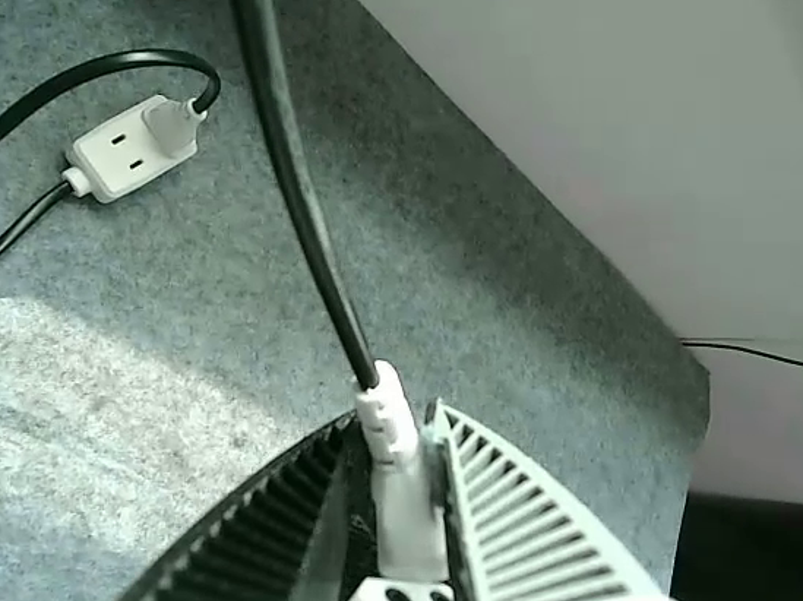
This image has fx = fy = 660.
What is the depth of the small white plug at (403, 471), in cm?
11.9
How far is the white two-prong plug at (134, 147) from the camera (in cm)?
28.9
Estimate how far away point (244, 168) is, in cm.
35.2
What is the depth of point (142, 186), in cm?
31.6
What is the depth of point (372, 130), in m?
0.410
